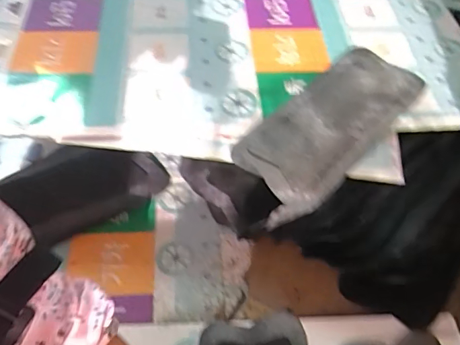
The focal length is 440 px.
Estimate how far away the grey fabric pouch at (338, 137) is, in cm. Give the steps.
Edge pixels: (252, 227), (425, 83)
True span ~ 23.0 cm
Apparent span = sqrt((425 - 252)**2 + (227 - 83)**2) = 225 px
Distance = focal length * true span / apparent span = 440 * 23.0 / 225 = 45.0 cm
